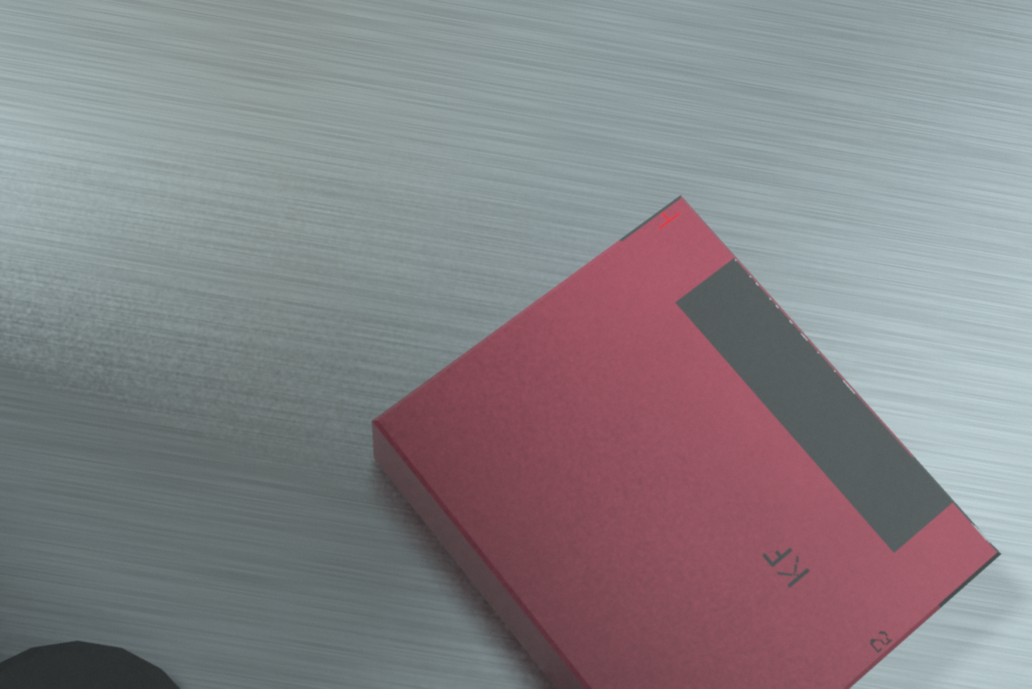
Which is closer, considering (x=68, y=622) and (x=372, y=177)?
(x=68, y=622)

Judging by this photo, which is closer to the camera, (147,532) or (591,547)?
(591,547)

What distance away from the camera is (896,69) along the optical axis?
0.326 meters

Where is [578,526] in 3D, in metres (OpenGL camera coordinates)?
(0.011, -0.032, -0.259)

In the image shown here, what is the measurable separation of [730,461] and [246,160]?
0.119m

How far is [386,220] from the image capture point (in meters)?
0.305

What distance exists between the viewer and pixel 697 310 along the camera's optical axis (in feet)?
0.901

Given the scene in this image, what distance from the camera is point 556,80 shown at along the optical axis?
31.9cm

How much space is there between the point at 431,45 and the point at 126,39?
6.4 centimetres

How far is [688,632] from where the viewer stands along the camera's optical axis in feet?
0.835

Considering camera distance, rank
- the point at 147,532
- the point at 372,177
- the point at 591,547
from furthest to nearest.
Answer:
the point at 372,177 > the point at 147,532 > the point at 591,547

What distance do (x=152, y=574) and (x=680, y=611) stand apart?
0.099 meters

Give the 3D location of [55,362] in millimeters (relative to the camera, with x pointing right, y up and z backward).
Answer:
(-90, -4, -290)

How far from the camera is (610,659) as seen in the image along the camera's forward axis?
0.252 meters

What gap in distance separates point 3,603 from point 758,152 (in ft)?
0.578

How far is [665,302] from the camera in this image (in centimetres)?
27.5

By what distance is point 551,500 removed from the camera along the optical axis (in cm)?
26.1
